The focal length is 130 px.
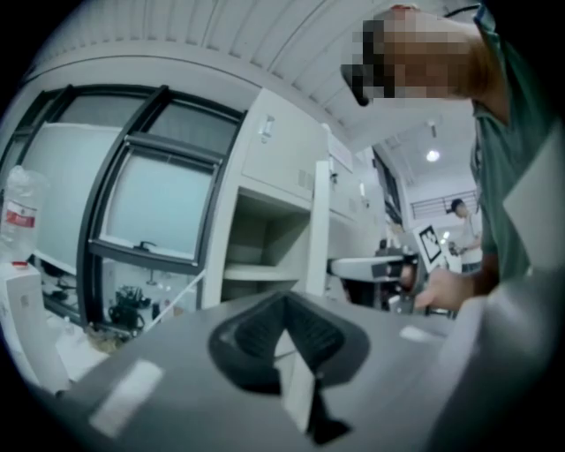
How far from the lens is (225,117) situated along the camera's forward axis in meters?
1.111

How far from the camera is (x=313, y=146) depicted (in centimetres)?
47.6

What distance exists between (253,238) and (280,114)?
0.597m

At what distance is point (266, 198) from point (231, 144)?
1108mm

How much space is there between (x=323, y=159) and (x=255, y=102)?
33.3cm

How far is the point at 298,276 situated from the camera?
0.364 meters

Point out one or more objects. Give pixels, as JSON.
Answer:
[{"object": "door", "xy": [318, 244]}]

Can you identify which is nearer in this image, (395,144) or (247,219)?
(247,219)

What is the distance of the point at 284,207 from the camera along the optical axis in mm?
437

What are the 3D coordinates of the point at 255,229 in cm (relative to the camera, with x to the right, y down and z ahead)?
(-15.6, 1.8, 73.4)

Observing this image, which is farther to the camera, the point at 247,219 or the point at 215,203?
the point at 215,203

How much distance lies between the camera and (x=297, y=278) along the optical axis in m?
0.361

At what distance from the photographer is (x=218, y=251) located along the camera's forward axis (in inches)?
10.27

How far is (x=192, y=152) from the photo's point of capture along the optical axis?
0.804 meters

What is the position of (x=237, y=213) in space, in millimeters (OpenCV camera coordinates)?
(-235, -65, 664)

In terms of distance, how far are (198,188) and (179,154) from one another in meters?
0.306

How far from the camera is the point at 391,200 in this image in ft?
10.621

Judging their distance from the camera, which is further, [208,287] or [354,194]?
[354,194]
